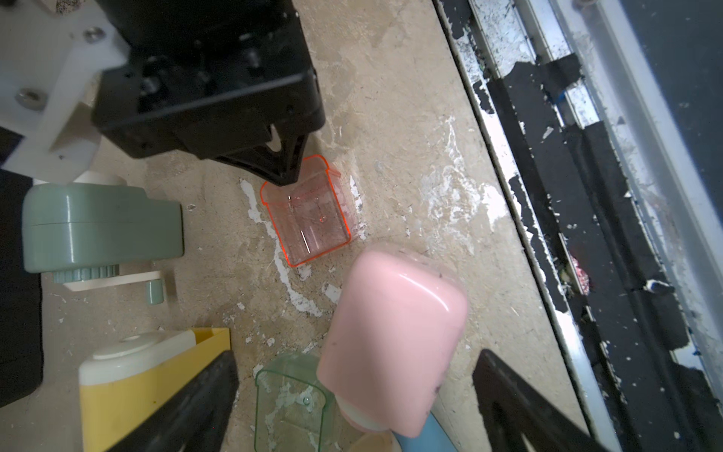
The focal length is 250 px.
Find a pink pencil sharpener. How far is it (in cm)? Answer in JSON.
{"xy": [400, 316], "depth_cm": 10.5}
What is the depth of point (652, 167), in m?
0.142
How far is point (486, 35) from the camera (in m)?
0.170
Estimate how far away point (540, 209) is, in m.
0.161
